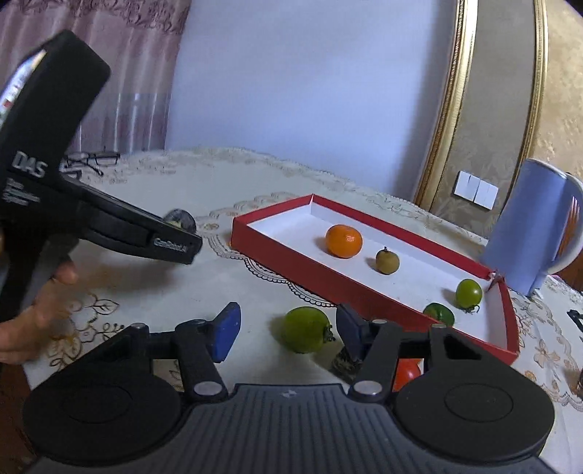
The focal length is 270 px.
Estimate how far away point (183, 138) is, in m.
1.220
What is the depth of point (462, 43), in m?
0.609
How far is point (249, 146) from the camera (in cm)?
112.8
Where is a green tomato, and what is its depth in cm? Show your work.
Position in the image: (305, 329)
Edges: (300, 306), (310, 353)
Apparent span = sqrt((310 - 300)^2 + (353 - 306)^2) = 48 px
True span: about 3.4 cm
Depth = focal length * true span / apparent span = 270 * 3.4 / 48 = 19.1 cm
